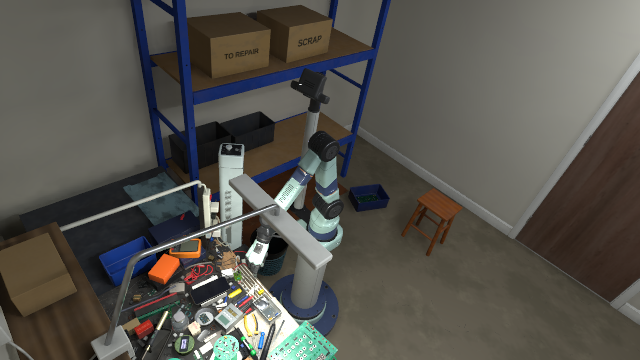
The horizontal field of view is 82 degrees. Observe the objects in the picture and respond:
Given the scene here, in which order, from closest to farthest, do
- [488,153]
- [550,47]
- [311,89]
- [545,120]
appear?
[311,89] < [550,47] < [545,120] < [488,153]

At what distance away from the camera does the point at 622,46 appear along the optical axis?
2.252m

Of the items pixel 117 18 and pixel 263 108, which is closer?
pixel 117 18

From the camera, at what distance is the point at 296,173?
150.6cm

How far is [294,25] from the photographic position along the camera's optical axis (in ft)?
7.171

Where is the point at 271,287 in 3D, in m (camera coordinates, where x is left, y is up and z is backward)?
(0.322, -0.713, -2.462)

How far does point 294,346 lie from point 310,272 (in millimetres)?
548

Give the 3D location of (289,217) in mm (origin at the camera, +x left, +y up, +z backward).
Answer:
(95, -117, -1154)

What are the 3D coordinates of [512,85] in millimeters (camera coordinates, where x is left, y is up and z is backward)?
(-1446, 710, -2787)

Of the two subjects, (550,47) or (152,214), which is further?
(550,47)

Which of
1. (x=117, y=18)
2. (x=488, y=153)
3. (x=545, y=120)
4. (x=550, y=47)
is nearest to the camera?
(x=117, y=18)

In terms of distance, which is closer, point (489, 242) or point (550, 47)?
point (550, 47)

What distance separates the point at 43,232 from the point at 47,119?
1.067 m

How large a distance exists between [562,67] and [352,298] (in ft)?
6.961

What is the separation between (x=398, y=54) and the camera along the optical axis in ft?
11.161

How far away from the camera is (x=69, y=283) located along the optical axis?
1031mm

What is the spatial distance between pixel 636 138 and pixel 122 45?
10.326ft

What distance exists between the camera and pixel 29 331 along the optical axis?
96.6 centimetres

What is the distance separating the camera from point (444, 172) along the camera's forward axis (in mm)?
3505

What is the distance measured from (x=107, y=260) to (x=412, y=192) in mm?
2597

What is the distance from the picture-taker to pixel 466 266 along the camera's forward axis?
9.569ft

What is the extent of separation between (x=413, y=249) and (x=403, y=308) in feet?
1.843

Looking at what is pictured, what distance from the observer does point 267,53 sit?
2.159 m
